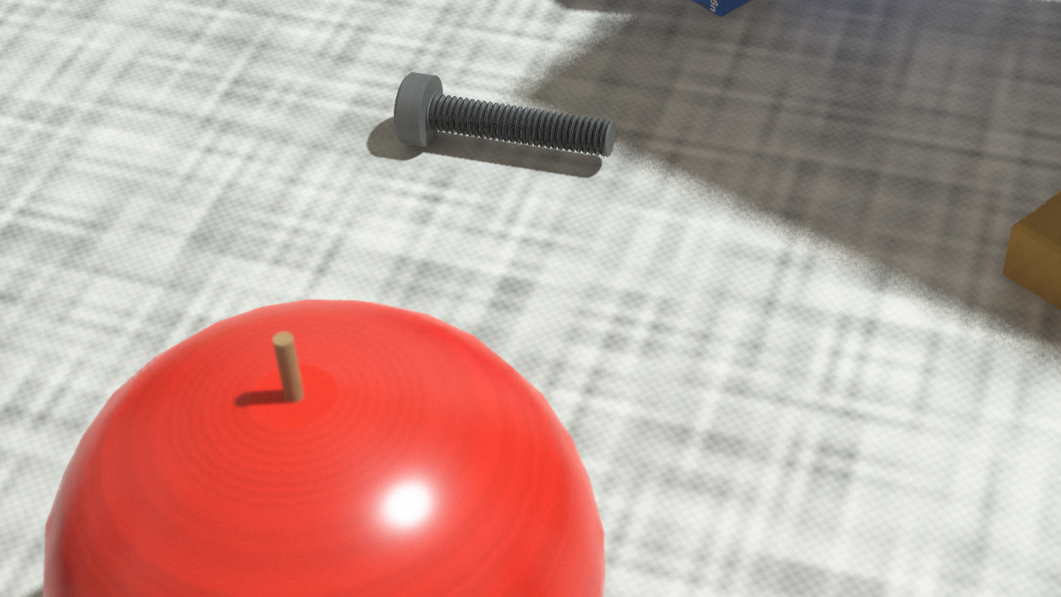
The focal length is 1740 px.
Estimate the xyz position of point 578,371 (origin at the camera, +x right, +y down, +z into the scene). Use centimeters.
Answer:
(0.9, 1.3, 32.2)

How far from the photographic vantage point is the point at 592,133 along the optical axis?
14.11 inches

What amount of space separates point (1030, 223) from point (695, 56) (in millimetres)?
96

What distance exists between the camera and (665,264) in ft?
1.125

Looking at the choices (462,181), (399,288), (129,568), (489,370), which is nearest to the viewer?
(129,568)

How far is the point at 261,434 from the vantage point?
8.54 inches

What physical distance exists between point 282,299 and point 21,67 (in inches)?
4.17

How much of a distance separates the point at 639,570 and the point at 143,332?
110 mm

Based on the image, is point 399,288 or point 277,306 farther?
point 399,288

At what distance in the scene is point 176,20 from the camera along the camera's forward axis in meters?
0.412

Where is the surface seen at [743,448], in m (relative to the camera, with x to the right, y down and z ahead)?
(0.038, 0.026, 0.307)

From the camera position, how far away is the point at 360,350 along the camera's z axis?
0.749 feet

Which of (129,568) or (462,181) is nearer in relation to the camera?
(129,568)

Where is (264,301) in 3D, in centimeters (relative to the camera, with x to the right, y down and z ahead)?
(-5.2, 0.1, 34.0)

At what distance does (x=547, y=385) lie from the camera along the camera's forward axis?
12.60 inches

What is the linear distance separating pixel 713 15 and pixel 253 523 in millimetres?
228

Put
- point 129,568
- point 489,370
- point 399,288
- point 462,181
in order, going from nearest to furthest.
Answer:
1. point 129,568
2. point 489,370
3. point 399,288
4. point 462,181

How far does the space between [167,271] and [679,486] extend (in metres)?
0.115

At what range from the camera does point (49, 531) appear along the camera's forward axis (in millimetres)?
232

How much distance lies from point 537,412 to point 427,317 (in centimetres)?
2.3

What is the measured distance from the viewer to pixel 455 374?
0.753 ft

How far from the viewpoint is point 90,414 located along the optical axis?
12.59 inches

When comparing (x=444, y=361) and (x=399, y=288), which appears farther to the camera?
(x=399, y=288)
